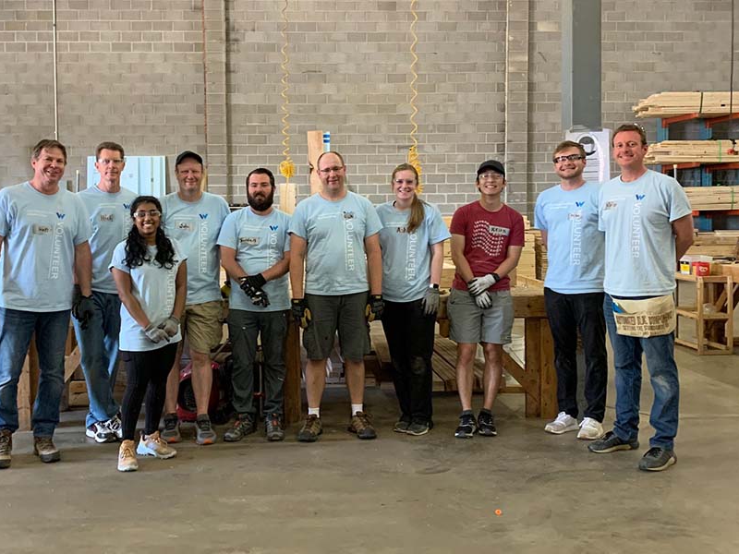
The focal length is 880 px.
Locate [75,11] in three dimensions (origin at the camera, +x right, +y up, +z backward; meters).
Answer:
(-4.36, 3.94, -12.94)

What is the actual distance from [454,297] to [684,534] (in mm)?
2024

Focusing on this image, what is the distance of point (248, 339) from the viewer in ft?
16.7

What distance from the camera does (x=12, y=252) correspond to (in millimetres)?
4442

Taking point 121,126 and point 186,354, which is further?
point 121,126

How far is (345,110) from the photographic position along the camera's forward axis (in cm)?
1343

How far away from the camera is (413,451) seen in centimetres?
482

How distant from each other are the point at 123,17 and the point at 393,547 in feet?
37.5

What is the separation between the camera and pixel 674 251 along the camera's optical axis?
14.7ft

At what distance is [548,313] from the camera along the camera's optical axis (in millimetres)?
5146

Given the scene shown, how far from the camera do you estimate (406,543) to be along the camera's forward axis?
3458 mm

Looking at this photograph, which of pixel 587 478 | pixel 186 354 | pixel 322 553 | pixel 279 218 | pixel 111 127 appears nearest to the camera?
pixel 322 553

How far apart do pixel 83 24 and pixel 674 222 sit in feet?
35.7

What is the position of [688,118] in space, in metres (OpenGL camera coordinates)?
(4.86, 2.41, -13.53)

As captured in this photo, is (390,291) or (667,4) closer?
(390,291)

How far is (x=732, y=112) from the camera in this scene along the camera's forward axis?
13414 millimetres

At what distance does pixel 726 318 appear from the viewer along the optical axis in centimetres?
810

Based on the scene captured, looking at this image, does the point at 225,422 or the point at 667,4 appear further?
the point at 667,4

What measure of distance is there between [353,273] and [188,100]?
9.06 meters

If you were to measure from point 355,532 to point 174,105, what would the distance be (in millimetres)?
10665

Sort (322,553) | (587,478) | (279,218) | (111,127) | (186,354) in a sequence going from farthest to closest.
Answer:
(111,127) > (186,354) > (279,218) > (587,478) > (322,553)

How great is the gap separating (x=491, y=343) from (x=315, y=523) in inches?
74.5

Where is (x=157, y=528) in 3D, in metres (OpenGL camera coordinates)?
(-0.87, -1.04, -3.61)
